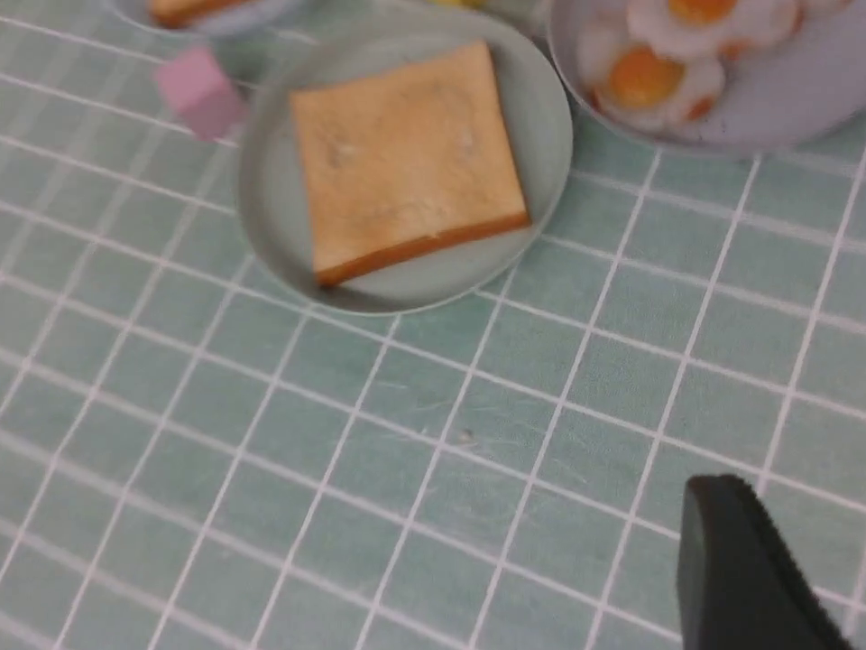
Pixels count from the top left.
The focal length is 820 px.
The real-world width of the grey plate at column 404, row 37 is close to 7.6 in.
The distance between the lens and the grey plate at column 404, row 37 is 20.1 in.
